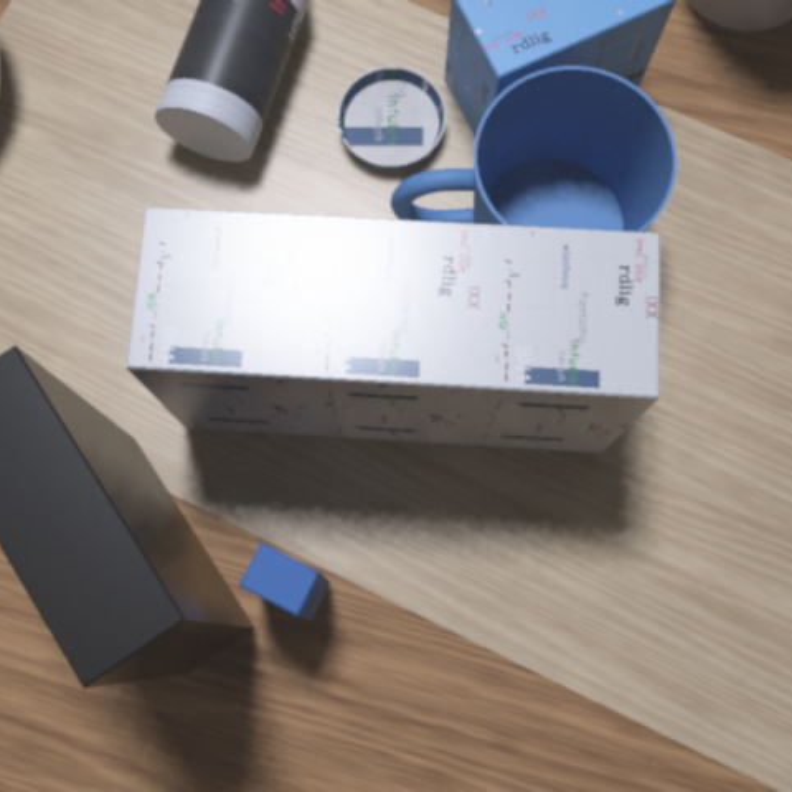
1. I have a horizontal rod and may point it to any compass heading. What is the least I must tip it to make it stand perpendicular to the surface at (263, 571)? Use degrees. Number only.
90
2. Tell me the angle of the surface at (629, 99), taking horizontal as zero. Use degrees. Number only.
86
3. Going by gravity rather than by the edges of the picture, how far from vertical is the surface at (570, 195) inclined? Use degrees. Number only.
90
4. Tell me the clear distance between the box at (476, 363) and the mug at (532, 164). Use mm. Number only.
4
